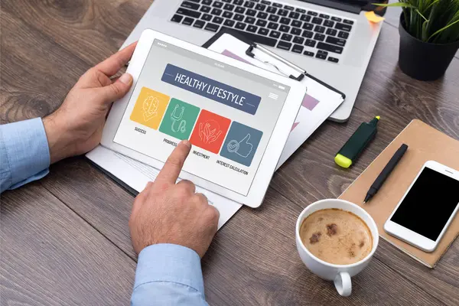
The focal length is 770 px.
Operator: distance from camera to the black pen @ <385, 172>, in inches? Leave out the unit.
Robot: 41.4
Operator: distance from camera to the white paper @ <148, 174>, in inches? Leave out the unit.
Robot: 42.2
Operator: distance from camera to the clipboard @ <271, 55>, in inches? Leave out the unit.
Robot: 46.0
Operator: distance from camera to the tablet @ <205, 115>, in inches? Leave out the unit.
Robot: 41.9
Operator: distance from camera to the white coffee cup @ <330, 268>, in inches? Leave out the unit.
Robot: 36.0
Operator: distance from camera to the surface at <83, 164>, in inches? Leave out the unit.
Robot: 42.9
